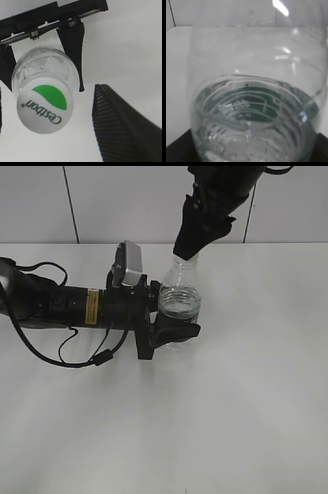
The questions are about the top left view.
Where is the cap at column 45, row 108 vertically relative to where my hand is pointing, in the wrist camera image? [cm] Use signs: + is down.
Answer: +0.9
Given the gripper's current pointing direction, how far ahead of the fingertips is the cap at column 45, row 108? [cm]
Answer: 0.7
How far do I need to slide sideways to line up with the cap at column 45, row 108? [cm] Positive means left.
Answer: +0.2
